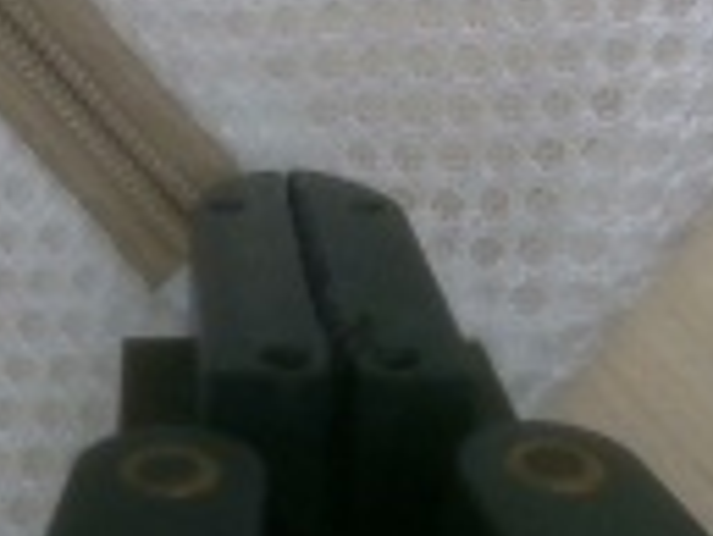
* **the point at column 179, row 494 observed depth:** 65mm.
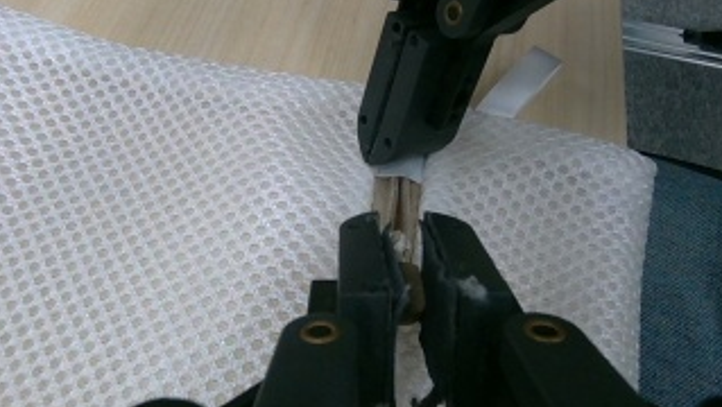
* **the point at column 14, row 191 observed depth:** 135mm.
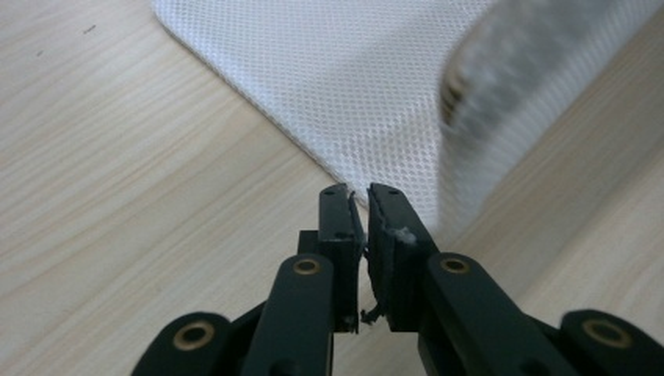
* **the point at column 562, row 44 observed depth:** 184mm.
